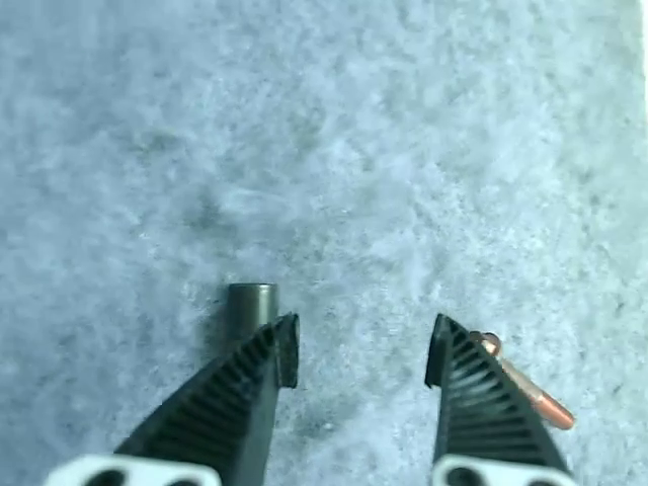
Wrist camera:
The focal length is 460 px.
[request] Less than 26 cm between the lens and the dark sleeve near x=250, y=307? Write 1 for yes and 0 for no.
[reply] 1
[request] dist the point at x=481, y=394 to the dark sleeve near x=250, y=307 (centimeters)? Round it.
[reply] I'd say 9 cm.
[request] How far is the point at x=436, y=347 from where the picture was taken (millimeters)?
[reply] Maybe 116 mm.
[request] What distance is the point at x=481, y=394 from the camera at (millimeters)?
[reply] Roughly 96 mm.
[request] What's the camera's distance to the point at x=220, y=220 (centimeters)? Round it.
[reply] 17 cm.
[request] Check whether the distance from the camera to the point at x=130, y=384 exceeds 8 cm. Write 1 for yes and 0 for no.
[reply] 1
